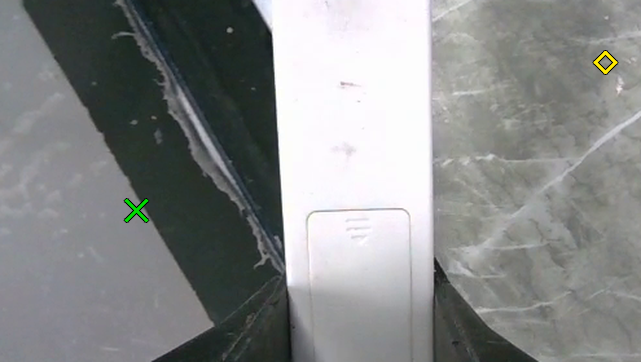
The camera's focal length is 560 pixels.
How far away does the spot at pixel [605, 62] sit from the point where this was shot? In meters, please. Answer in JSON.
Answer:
{"answer_m": 0.179}
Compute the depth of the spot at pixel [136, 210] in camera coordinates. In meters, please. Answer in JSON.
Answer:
{"answer_m": 0.287}
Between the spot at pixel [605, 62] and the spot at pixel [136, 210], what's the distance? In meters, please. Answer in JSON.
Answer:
{"answer_m": 0.219}
